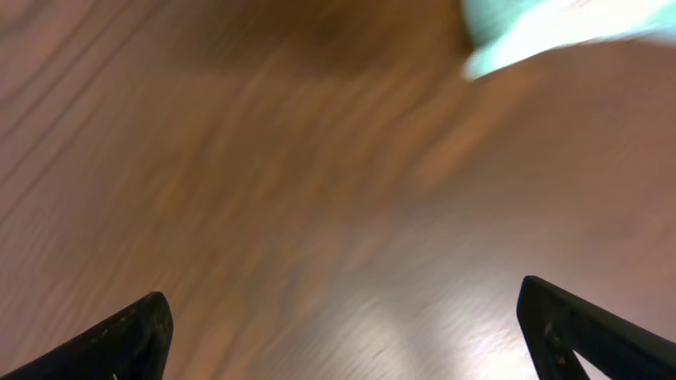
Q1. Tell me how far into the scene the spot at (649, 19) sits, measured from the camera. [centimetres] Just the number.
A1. 17.4

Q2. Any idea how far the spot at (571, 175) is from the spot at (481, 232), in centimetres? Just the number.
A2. 5.9

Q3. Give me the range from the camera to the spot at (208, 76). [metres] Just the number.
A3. 0.208

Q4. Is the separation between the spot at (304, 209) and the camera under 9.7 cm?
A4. no

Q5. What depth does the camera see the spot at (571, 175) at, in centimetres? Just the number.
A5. 19.1

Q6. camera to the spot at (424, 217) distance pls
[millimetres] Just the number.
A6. 206

